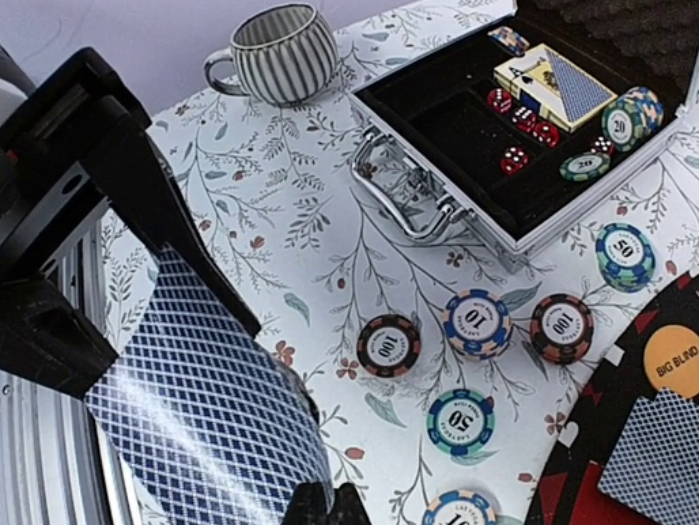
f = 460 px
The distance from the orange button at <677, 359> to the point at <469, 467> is 15 centimetres.
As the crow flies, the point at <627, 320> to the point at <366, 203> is 21 centimetres.
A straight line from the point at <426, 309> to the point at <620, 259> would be 13 centimetres long.
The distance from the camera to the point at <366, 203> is 35 centimetres.
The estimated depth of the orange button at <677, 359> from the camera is 23 centimetres.
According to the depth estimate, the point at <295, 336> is 31 centimetres from the camera.
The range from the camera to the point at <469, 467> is 24 centimetres.
